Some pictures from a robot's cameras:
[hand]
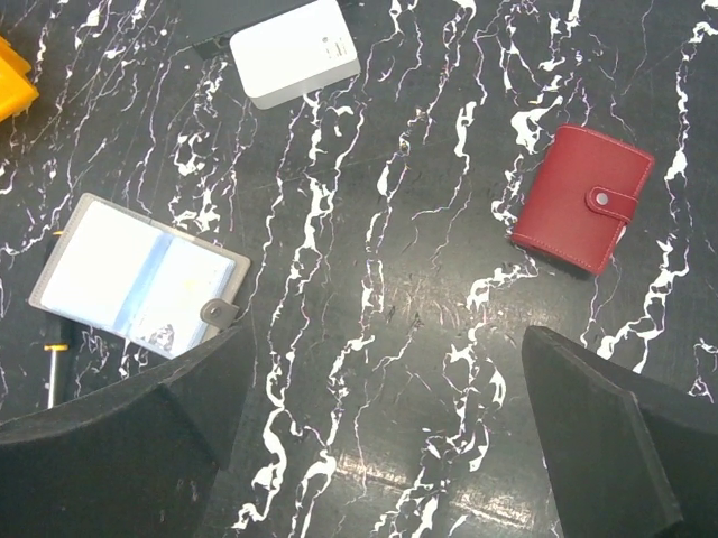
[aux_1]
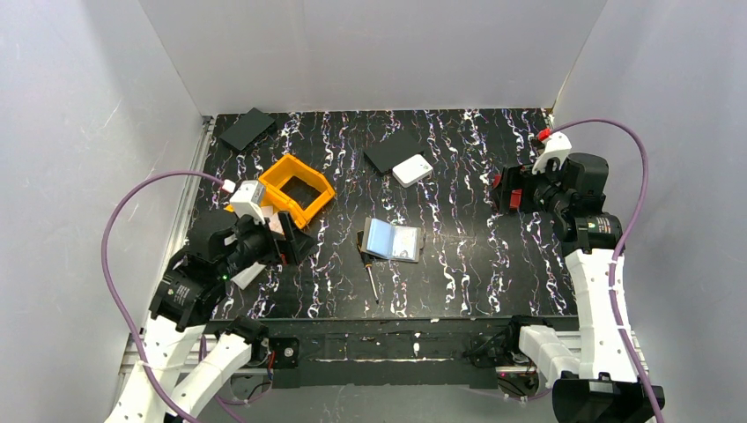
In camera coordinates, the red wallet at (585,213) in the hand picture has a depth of 36.0cm.
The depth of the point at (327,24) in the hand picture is 43.5cm.
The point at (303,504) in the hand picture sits 38.2cm from the camera.
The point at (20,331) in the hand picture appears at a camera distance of 45.4cm.
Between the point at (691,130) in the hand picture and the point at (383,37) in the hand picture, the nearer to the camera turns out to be the point at (691,130) in the hand picture.
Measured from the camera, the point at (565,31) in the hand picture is 41.7cm away.
